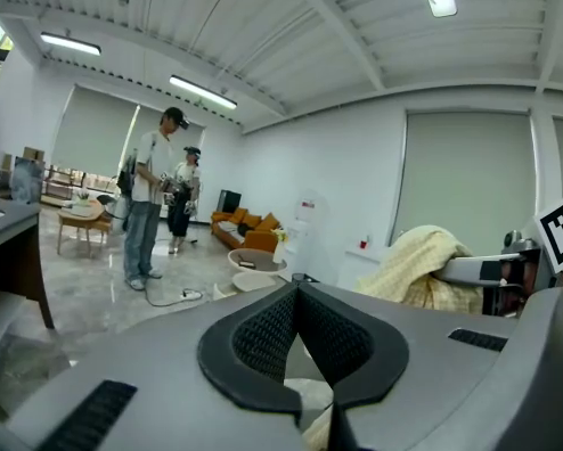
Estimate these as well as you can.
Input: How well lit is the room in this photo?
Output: The room is brightly lit, with ceiling lights and pale walls.
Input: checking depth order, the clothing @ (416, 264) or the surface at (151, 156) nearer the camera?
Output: The clothing @ (416, 264) is in front.
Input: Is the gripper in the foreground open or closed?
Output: The gripper is open, with a gap between its fingers toward the near end.
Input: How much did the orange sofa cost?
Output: Can't tell from the photo.
